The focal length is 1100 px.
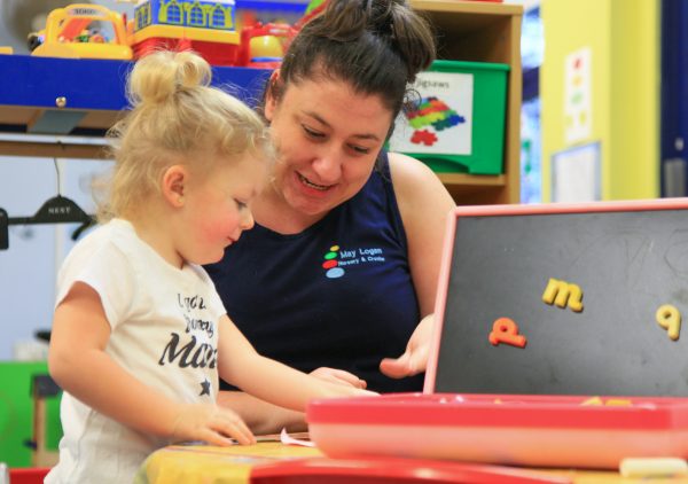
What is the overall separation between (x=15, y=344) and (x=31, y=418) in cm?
56

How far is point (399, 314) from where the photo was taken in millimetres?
1507

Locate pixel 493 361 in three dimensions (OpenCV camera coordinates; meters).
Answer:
(0.14, 0.11, 1.03)

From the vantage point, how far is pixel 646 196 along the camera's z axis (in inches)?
166

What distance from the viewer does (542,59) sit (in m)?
5.04

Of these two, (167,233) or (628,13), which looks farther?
(628,13)

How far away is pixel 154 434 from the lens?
40.0 inches

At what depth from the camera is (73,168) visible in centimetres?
484

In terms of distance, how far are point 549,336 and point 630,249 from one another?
4.4 inches

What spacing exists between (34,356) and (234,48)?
3.12 m

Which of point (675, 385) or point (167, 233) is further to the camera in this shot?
point (167, 233)

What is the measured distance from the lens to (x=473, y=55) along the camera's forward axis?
2330 mm

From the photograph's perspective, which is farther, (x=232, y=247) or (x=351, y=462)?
(x=232, y=247)

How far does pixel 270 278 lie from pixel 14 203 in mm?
3553

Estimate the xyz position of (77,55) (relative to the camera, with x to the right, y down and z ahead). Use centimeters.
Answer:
(-43, -30, 179)

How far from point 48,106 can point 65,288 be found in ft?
2.56

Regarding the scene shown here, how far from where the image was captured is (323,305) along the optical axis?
147 cm

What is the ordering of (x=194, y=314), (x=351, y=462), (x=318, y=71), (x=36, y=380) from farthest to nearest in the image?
(x=36, y=380) > (x=318, y=71) > (x=194, y=314) > (x=351, y=462)

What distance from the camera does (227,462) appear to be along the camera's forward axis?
762mm

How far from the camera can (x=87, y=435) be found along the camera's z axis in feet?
3.46

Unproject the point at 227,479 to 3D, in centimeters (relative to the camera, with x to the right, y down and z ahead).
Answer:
(-7, 15, 70)

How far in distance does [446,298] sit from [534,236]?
0.10 m

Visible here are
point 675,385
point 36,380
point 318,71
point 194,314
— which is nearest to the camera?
point 675,385
